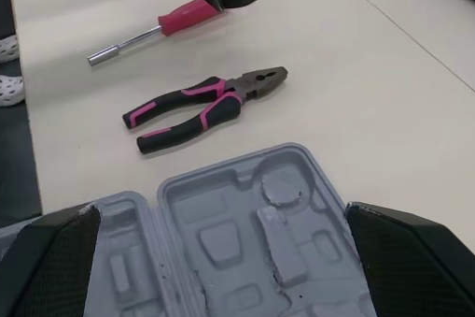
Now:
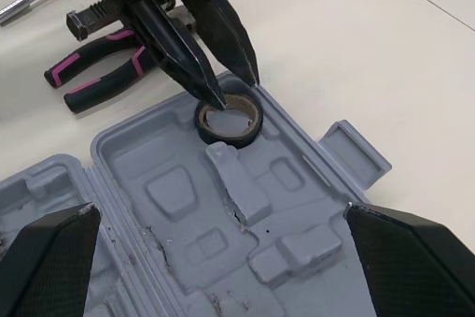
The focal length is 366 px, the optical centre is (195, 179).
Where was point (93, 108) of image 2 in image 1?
[160, 151]
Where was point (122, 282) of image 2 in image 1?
[166, 316]
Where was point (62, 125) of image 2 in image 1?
[132, 164]
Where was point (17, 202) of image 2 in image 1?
hidden
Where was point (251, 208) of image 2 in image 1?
[290, 272]
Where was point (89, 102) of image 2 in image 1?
[157, 146]
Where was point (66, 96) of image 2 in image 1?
[139, 139]
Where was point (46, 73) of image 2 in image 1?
[124, 115]
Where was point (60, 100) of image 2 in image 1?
[132, 141]
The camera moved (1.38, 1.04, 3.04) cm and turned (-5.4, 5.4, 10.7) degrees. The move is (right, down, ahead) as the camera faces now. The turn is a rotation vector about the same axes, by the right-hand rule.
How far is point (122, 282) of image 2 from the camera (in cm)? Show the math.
Same point in image 1: (166, 316)
Lens distortion: small
Corrected for the turn = (166, 316) rotated by (5.4, -5.4, -10.7) degrees = (155, 285)
Parallax in x = 155 - 122 = 33 px
Pixels from centre = 155 - 195 = -40 px
Depth = (focal length · move right - pixels from centre · move ahead) / parallax = (366 · 1.38 - (-40) · 3.04) / 33 = (505.08 - (-121.6)) / 33 = 626.68 / 33 = 19.0 cm
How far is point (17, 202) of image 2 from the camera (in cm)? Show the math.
Same point in image 1: hidden, so can't triangulate
Depth by eye ≈ 23.0 cm
